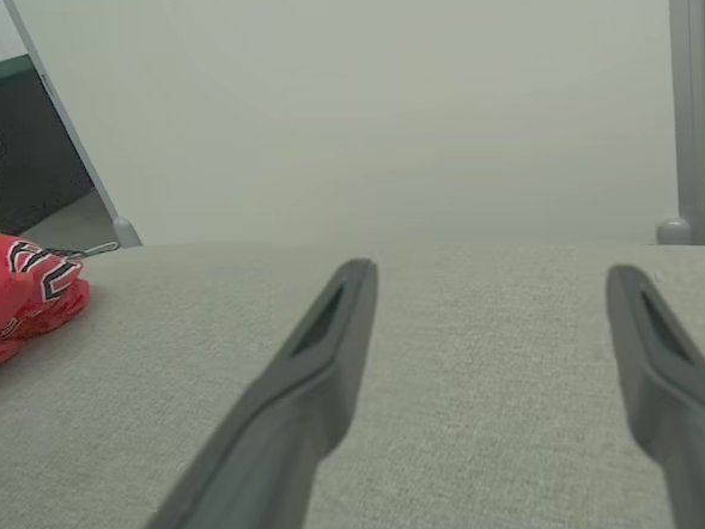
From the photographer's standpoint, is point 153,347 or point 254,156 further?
point 254,156

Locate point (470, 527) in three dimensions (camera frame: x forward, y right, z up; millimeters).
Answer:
(211, 43, -96)

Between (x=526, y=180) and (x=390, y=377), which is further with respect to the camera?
(x=526, y=180)

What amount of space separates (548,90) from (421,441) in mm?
475

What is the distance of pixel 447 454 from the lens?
0.798ft

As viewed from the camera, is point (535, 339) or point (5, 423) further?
point (5, 423)

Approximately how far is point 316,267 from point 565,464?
283 millimetres

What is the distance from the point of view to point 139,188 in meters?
1.101

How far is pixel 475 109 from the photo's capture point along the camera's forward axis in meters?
0.666

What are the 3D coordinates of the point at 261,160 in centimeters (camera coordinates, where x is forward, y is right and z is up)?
(90.4, -12.8, 15.2)

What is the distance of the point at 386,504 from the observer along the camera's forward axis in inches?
9.19

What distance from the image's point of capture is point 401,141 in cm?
74.9

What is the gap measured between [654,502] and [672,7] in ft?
1.607

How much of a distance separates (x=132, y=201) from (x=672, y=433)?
1150mm

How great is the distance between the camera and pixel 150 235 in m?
1.157

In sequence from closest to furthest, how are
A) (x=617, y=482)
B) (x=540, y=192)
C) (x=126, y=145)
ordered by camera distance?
(x=617, y=482) → (x=540, y=192) → (x=126, y=145)

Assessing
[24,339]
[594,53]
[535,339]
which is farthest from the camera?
[594,53]

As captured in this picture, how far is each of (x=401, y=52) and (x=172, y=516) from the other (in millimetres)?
678

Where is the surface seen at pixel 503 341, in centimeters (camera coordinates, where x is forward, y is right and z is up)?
(30.0, 7.8, -4.1)

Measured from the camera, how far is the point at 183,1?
824 mm

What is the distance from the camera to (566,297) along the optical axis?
323 mm

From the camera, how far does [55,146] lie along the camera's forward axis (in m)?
2.276

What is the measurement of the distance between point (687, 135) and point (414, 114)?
323mm
